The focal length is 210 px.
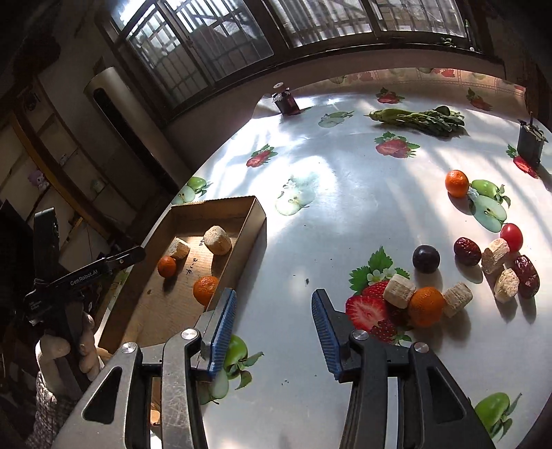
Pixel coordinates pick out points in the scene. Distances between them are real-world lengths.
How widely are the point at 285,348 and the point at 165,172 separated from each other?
194.1cm

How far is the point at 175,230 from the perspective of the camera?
37.7cm

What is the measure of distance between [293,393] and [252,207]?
209mm

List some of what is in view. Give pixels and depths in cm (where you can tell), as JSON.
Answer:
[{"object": "lone orange", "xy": [456, 183]}, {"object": "cherry tomato", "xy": [511, 237]}, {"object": "dark plum", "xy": [426, 259], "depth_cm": 14.8}]

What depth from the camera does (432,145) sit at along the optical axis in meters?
0.24

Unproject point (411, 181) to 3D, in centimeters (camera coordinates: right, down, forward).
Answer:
(17.9, -7.3, 22.4)

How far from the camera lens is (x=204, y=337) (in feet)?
0.25

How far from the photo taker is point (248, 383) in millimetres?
164

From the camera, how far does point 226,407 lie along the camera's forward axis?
6.04 inches

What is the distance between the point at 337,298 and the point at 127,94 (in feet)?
6.95

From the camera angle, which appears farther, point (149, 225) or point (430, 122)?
point (149, 225)

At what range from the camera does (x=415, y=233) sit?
185 mm

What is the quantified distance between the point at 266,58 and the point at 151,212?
137.7 centimetres

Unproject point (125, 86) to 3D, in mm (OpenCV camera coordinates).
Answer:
(-1277, -1318, 1141)

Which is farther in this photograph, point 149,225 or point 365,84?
point 149,225

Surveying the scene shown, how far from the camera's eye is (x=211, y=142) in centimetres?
168.3

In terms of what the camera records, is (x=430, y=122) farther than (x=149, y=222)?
No

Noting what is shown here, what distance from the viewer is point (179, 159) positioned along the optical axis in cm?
181.9
